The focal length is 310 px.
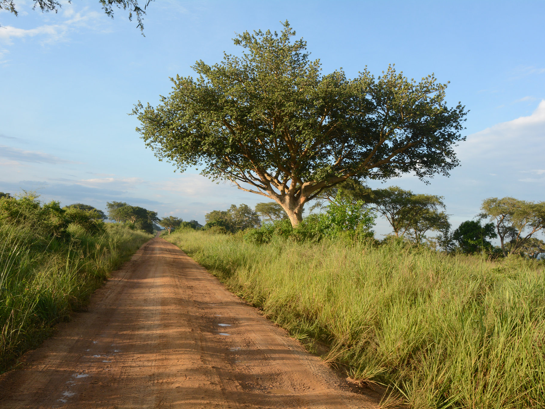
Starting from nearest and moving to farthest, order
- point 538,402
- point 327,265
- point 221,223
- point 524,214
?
1. point 538,402
2. point 327,265
3. point 524,214
4. point 221,223

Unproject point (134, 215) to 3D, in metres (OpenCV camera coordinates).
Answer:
(-31.07, 2.51, 70.03)

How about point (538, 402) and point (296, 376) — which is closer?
point (538, 402)

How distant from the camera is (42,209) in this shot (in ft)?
35.0

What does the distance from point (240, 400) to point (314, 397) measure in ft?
2.50

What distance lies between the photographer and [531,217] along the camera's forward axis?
28.0 m

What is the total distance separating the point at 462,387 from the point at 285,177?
1769cm

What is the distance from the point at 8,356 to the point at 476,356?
4998 millimetres

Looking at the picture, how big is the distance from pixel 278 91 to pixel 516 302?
1424 cm

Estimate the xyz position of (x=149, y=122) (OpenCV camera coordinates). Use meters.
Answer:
(-7.30, -4.85, 18.42)

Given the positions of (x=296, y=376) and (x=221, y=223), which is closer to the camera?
(x=296, y=376)

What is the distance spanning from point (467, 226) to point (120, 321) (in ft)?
99.9

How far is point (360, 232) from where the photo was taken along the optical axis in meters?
11.1

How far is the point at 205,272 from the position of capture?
11.1 metres

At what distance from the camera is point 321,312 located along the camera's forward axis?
17.7 feet

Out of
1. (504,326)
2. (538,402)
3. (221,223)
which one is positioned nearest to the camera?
(538,402)

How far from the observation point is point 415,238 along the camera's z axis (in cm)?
972

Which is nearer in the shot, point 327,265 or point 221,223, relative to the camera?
point 327,265

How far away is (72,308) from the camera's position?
17.8 feet

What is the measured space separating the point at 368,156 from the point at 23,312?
18212 mm

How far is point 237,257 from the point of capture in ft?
35.8

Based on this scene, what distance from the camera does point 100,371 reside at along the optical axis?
332 centimetres

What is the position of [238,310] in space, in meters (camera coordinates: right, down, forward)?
(-0.68, 2.11, 6.17)
